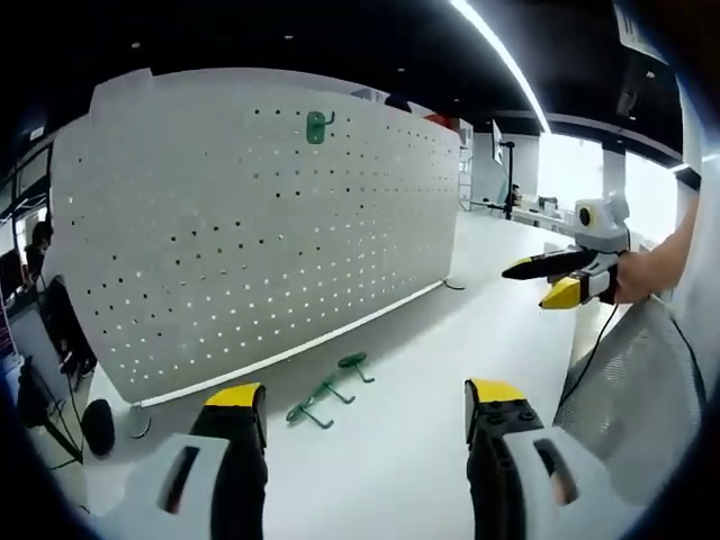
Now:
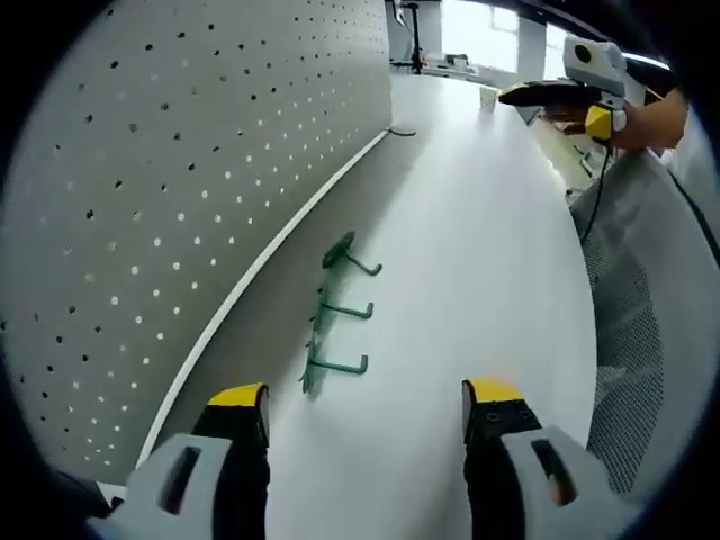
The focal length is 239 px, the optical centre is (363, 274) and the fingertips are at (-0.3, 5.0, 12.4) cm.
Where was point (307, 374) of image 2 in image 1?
[295, 412]
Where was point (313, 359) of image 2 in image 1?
[303, 408]
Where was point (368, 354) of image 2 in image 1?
[335, 421]
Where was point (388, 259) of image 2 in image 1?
[383, 377]
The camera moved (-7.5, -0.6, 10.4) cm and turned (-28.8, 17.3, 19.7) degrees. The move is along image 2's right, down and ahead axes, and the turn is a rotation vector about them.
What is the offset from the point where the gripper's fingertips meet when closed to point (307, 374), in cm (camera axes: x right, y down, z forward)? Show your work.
Match in image 1: (295, 412)
Lens distortion: too large to triangulate
Depth ≈ 15.5 cm
Right of the camera ≈ -3.9 cm
Down from the camera ≈ 7.0 cm
From the fingertips = (right, down, depth) - fingertips = (-3.9, 7.0, 15.5) - (-0.3, 5.0, 12.4) = (-3.6, 2.0, 3.1) cm
Between the fingers? no
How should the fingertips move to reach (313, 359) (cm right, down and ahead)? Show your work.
Match in image 1: (303, 408)
Lens distortion: too large to triangulate
Depth ≈ 16.2 cm
Right of the camera ≈ -3.6 cm
Down from the camera ≈ 6.2 cm
From the fingertips = (right, down, depth) - fingertips = (-3.6, 6.2, 16.2) - (-0.3, 5.0, 12.4) = (-3.3, 1.2, 3.8) cm
Between the fingers? no
